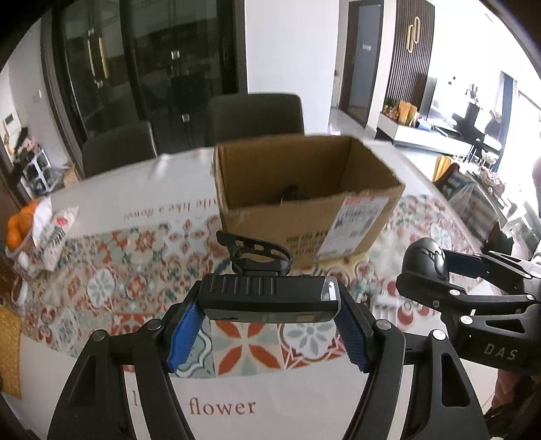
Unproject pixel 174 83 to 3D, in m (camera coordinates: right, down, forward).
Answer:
(-0.648, -1.018, 1.071)

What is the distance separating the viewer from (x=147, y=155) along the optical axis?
0.59m

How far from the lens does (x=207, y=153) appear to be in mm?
570

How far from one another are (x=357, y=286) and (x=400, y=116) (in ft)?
8.39

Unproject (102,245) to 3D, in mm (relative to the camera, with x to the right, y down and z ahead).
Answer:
(-373, 34, 356)

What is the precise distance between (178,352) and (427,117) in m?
3.47

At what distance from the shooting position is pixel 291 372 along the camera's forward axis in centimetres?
22.7

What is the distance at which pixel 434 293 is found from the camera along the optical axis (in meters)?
0.09

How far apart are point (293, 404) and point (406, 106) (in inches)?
106.75

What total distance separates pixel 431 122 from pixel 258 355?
350.0 cm

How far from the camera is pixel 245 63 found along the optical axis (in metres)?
0.98

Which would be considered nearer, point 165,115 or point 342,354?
point 342,354

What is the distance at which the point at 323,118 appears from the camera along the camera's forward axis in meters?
1.38

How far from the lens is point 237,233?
0.731 ft

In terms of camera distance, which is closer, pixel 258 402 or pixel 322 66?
pixel 258 402

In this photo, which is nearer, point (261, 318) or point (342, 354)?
point (261, 318)

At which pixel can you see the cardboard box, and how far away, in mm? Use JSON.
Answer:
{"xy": [306, 190], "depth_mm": 391}

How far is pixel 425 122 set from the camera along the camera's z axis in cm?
181.4

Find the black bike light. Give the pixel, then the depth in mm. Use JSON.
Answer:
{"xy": [269, 300], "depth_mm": 95}
